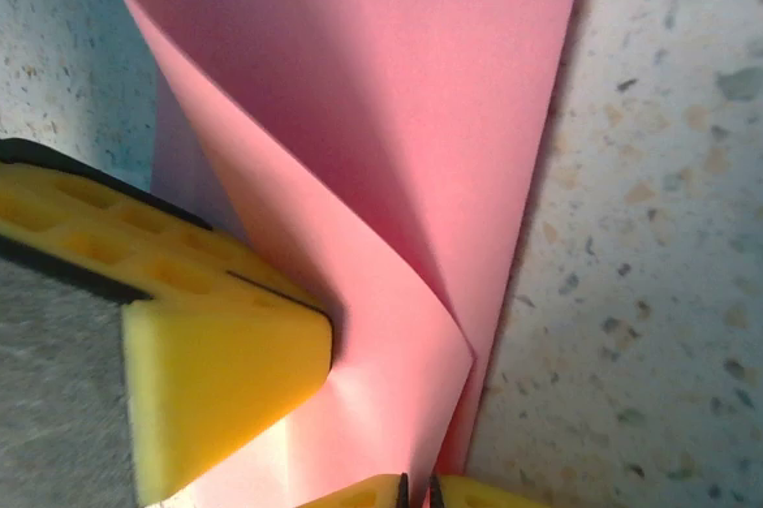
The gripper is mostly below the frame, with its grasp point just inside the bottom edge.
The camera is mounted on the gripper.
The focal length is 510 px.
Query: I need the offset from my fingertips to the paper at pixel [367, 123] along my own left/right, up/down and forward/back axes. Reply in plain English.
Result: Head 0.9 centimetres to the left, 6.3 centimetres up and 2.1 centimetres forward.
